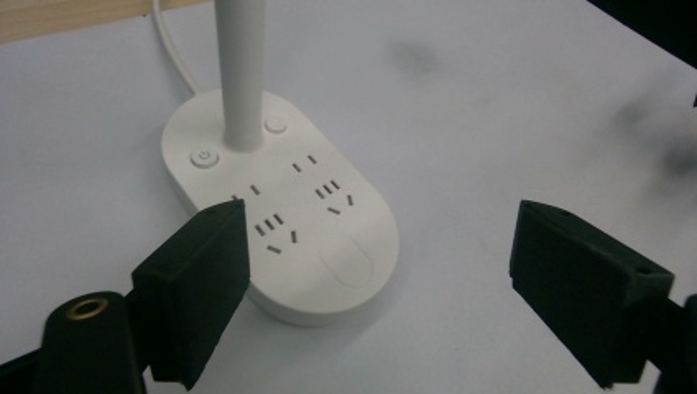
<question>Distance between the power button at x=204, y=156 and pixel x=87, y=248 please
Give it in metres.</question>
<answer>0.086</answer>
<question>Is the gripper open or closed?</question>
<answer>It is open.</answer>
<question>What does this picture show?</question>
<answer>A white device with a rounded base, power sockets, buttons and an upright post sits on a pale surface between two dark gripper jaws.</answer>
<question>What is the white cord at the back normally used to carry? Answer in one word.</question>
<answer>Electricity</answer>
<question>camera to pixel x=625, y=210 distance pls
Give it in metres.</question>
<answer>0.324</answer>
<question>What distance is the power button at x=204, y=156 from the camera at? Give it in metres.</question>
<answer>0.217</answer>
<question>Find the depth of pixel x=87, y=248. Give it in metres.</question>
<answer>0.208</answer>
